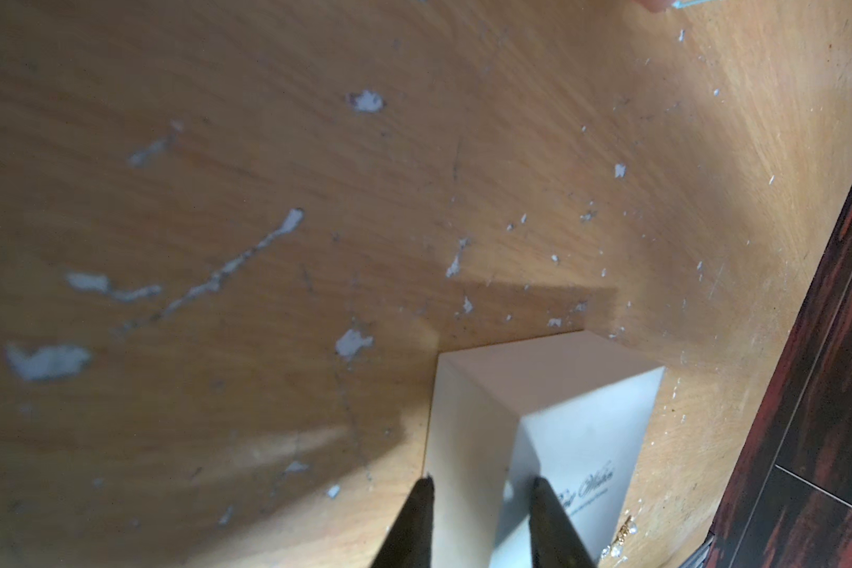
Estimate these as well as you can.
[request] What planar nudge makes the fingers point straight at the white box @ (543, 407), in mm? A rough figure will do. Positive means left and up.
[reply] (-18, +25)
